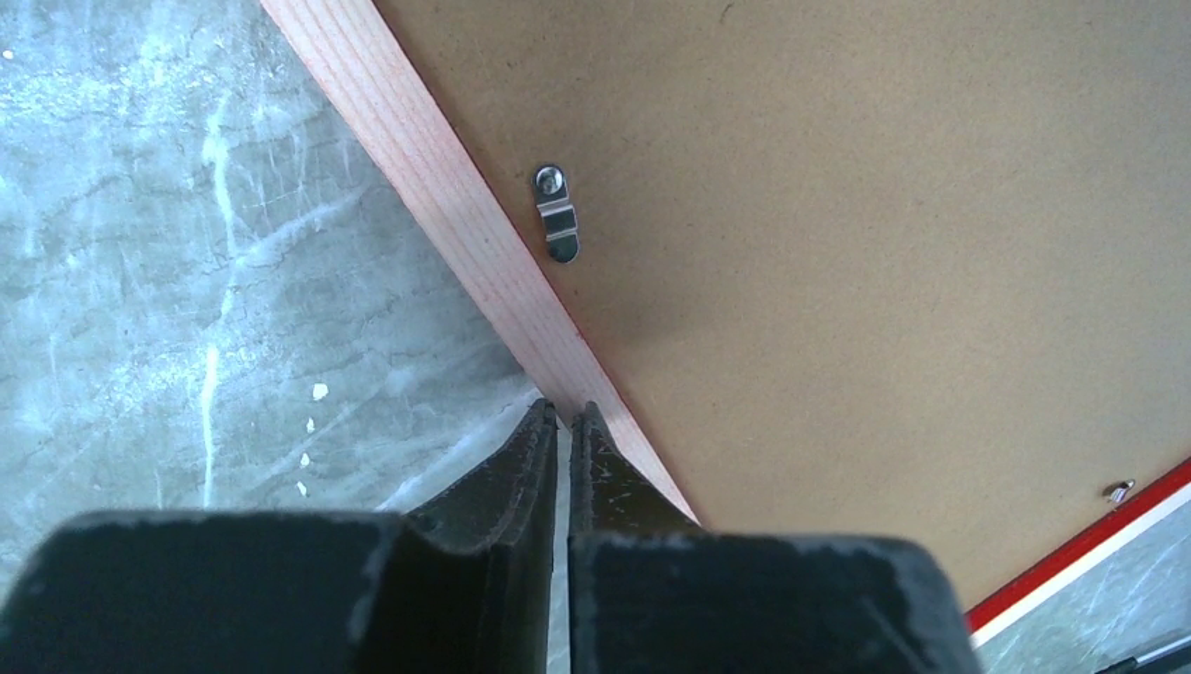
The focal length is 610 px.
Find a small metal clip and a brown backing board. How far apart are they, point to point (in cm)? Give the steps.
Small metal clip: at (552, 195), depth ≈ 13.3 cm
Brown backing board: at (874, 287), depth ≈ 17.8 cm
Difference across the image ≈ 9.3 cm
Depth difference = 17.8 − 13.3 = 4.5 cm
Straight-line distance = √(difference across the image² + depth difference²) = √(9.3² + 4.5²) = 10.3 cm
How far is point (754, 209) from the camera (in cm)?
15.3
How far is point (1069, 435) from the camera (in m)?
0.250
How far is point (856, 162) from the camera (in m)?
0.156
